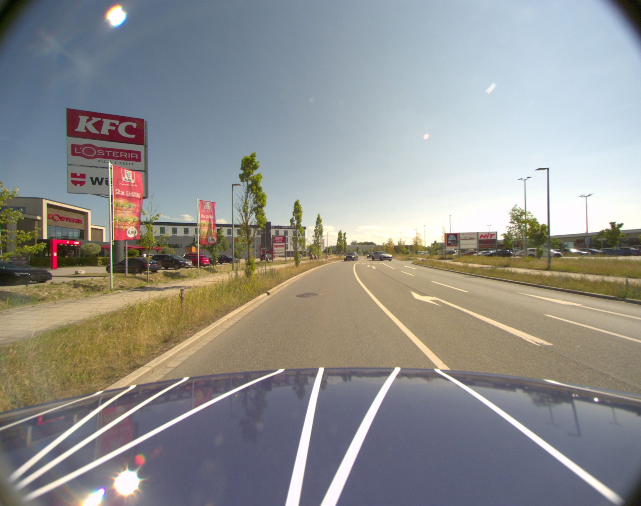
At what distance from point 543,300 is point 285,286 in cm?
991

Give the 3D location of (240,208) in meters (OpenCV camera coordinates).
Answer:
(-3.82, -2.22, 10.54)

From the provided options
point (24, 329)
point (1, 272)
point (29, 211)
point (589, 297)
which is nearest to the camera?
point (24, 329)

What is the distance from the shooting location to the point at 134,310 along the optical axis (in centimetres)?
600

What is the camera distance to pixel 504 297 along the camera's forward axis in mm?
8033

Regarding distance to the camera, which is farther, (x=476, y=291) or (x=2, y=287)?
(x=2, y=287)

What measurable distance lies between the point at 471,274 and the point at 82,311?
1874cm

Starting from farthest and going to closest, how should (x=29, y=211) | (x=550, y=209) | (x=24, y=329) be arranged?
(x=29, y=211) > (x=550, y=209) > (x=24, y=329)

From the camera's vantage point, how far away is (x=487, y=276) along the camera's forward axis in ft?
43.8

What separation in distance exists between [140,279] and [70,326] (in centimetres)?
1582

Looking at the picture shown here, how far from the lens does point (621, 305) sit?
691 centimetres

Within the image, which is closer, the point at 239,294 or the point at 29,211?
the point at 239,294

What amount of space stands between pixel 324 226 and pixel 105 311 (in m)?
28.2

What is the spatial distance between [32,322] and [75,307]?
142 centimetres

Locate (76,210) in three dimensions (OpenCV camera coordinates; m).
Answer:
(-40.49, -7.46, 37.12)

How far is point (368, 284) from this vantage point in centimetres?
1137

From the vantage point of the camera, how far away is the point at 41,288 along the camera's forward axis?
1267cm

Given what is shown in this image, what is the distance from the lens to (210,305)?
23.3 ft

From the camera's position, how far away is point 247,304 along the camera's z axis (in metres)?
7.29

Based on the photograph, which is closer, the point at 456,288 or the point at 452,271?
the point at 456,288

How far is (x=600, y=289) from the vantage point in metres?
8.73

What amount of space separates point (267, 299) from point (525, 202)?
117ft

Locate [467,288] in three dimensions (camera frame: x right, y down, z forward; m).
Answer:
(6.34, 1.45, 9.80)
